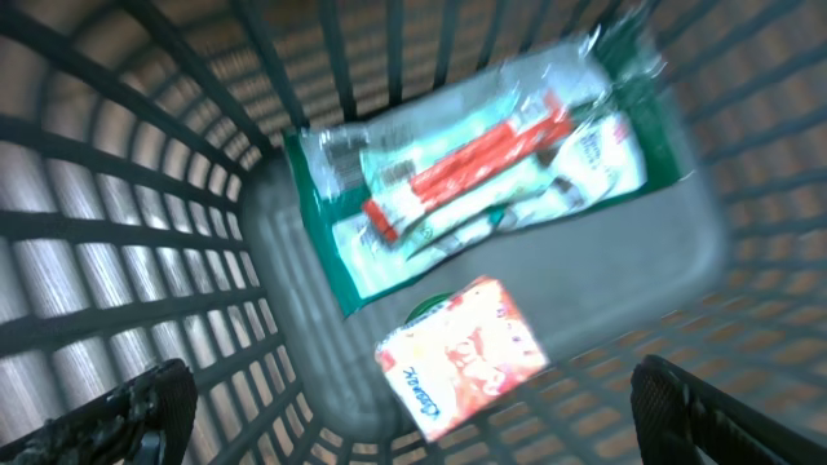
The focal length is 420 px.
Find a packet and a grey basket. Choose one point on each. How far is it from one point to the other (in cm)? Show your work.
Packet: pixel (460, 355), depth ≈ 20.5 cm
Grey basket: pixel (159, 262), depth ≈ 19.5 cm
Difference in the image plane ≈ 14.9 cm
Depth difference = 20.5 - 19.5 = 1.0 cm
Straight-line distance = sqrt(difference in the image plane^2 + depth difference^2) = sqrt(14.9^2 + 1.0^2) = 14.9 cm
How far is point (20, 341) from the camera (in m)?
0.123
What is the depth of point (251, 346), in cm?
24.4
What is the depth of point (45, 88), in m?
0.148
